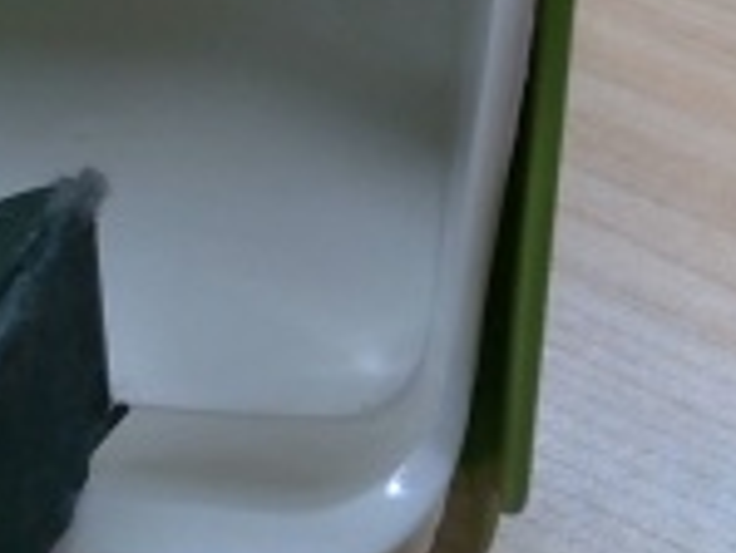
Input: How far is point (116, 56) located from point (269, 372)? Answer in millimetres. Roughly is fine. Leave out the unit.
Output: 75
Input: At what distance from the camera does point (22, 160) appear? Answer in millimetres. Roughly is fine. Leave out the unit.
Output: 194
Input: What distance is point (195, 520) from the camera at? Answer in millimetres. Roughly is fine. Leave out the unit.
Output: 90
Input: So how far away from us is point (358, 422) in this picture? Answer in millimetres. Roughly is fine. Leave out the unit.
Output: 166
Input: Which one is more distant from the lens: point (293, 436) or point (116, 56)?
Output: point (116, 56)
Input: How far is point (195, 520) located from point (293, 436)? Answer in millimetres. Roughly is fine. Leave out the unit.
Output: 73
